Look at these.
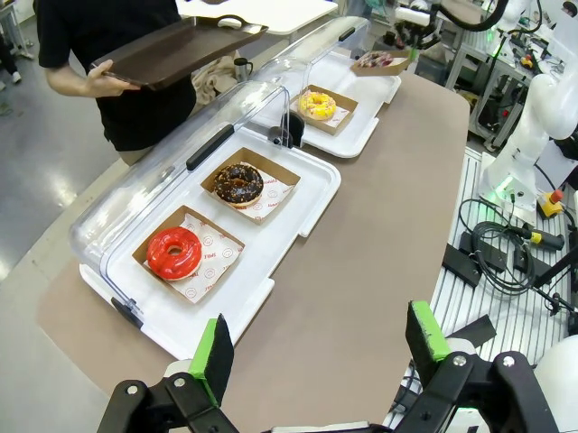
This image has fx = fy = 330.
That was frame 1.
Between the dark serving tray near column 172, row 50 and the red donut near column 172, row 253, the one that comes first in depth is the red donut.
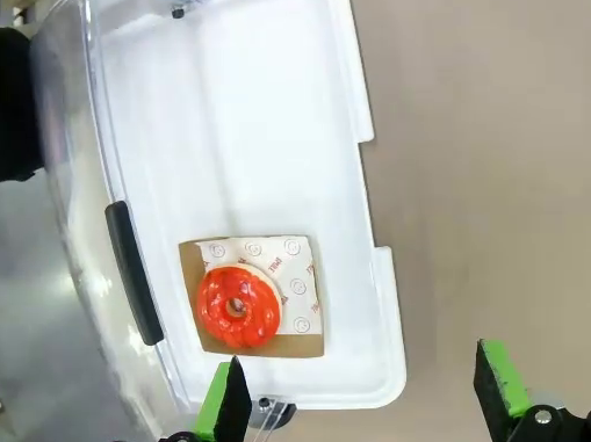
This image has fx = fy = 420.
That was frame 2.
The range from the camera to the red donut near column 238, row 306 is 42.9cm.
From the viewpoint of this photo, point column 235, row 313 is 42.8cm away.
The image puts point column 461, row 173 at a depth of 36.6cm.
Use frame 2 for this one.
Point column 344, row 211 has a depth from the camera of 39.6cm.
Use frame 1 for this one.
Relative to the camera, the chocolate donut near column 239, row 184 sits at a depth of 59.6cm.
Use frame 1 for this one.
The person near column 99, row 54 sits 62.3cm from the camera.
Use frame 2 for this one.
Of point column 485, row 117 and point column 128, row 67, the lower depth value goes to point column 485, row 117.
